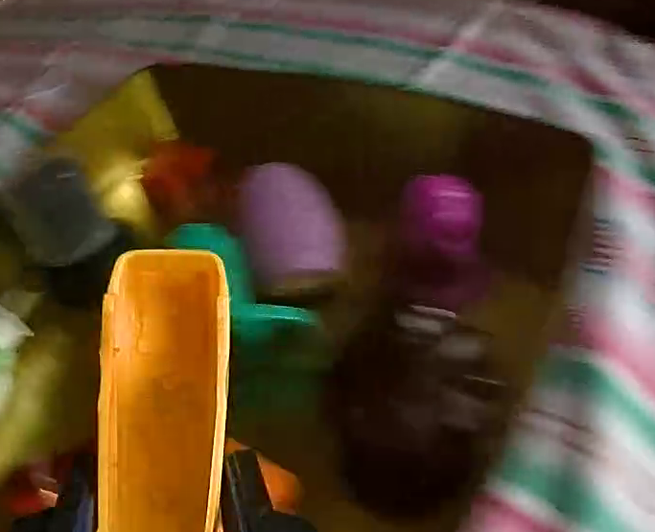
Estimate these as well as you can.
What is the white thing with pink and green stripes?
A piece of cloth
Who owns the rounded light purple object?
I can't tell from the photo who owns it.
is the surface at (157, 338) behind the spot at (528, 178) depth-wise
Nope
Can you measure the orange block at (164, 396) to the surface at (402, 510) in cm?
12.1 centimetres
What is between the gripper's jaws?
A long, hollow orange plastic piece
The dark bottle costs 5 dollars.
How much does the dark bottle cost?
The dark bottle costs 5 dollars.
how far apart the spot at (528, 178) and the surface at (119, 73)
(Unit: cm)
34.9 centimetres
